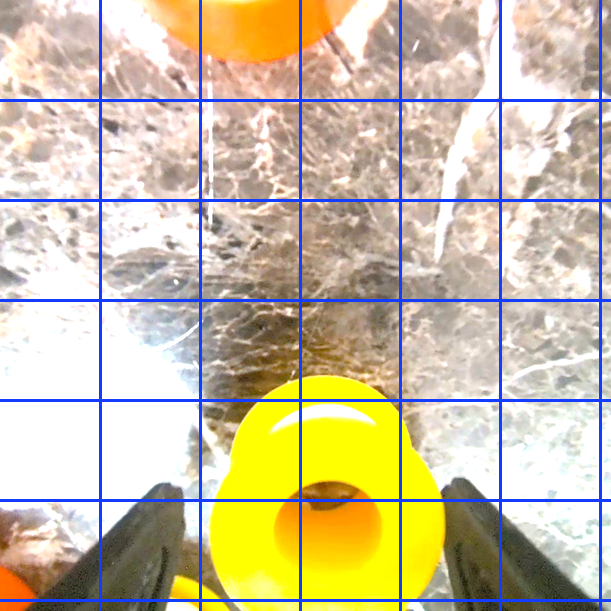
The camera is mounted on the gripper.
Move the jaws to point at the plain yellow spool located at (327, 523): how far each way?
Right by 0.4 cm; down by 1.5 cm
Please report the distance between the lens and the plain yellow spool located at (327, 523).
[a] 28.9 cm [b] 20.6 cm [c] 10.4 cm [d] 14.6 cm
c
